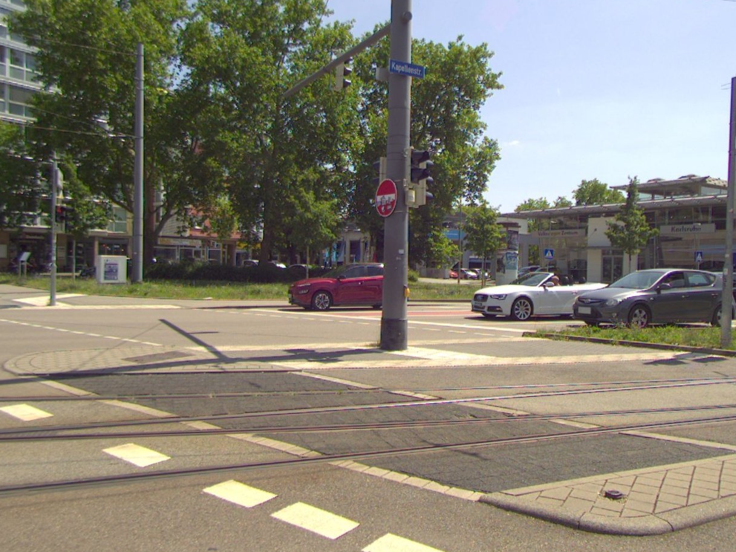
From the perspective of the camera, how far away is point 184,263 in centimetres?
4026

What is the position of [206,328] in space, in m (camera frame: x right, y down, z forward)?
(-3.15, 0.98, 11.69)

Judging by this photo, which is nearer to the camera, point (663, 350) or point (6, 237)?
point (663, 350)

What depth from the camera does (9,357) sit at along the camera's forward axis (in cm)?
771

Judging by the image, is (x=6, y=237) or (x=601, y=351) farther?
(x=6, y=237)

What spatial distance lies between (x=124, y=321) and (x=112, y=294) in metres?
9.10

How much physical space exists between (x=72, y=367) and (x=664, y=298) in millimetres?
12854

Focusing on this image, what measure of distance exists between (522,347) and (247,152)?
28188 mm

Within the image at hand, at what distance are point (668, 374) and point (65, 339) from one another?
29.8 ft

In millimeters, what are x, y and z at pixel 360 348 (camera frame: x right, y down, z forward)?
(-120, 1101, 9406)

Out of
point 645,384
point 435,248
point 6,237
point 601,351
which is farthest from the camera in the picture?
point 6,237

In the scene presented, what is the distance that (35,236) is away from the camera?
50281 mm

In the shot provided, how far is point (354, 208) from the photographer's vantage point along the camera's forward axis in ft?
129

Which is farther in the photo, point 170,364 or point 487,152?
point 487,152

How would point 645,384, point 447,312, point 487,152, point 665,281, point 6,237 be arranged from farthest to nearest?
point 6,237, point 487,152, point 447,312, point 665,281, point 645,384

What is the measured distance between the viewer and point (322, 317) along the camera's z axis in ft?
48.5

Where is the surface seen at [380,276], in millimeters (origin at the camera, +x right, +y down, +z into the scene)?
(444, 19, 20413)

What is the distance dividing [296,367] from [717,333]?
7.75m

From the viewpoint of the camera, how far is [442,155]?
131ft

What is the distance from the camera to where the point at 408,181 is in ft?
32.7

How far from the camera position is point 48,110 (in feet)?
128

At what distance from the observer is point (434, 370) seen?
7.84m

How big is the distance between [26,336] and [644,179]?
62394 mm
